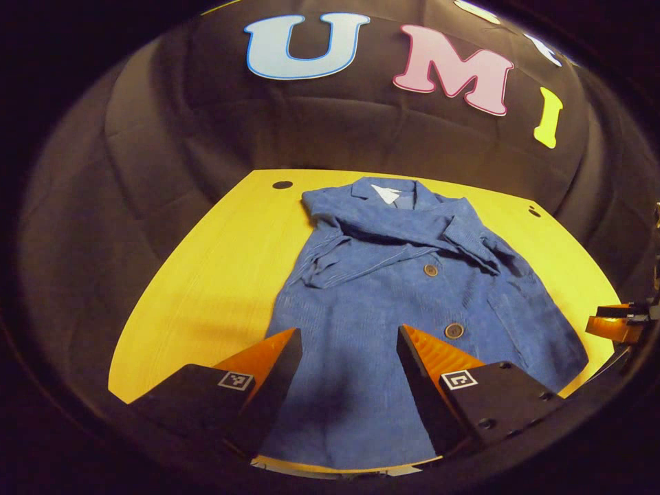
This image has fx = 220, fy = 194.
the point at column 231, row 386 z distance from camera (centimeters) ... 6.7
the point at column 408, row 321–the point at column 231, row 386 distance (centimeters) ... 22.3
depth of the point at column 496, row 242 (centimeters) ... 33.3
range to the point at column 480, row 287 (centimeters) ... 26.8
